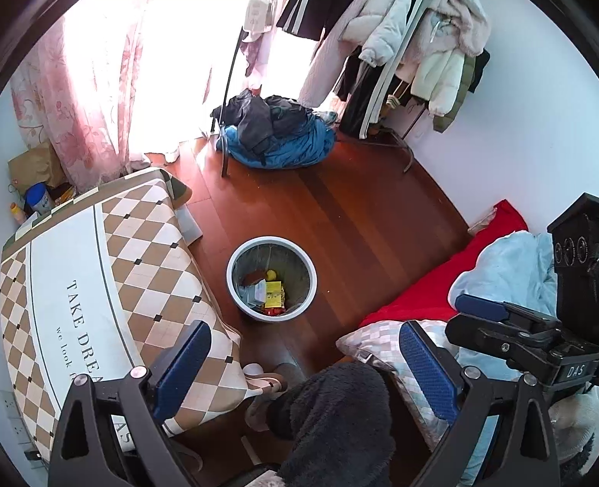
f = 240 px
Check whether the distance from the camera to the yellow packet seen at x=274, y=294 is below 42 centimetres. Nope.
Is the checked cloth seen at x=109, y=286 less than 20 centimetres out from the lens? Nope.
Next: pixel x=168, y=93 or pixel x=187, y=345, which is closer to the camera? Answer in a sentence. Depth-wise, of pixel x=168, y=93 and pixel x=187, y=345, the nearer is pixel x=187, y=345.
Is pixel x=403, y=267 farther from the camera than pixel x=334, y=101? Nope.
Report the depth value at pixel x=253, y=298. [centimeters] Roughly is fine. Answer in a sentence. The estimated depth of pixel x=253, y=298 from the camera is 76 centimetres.
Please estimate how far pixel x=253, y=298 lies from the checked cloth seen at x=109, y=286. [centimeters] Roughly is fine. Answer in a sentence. The straight-line distance between pixel x=253, y=298 and the checked cloth seen at x=109, y=286 is 48 centimetres.
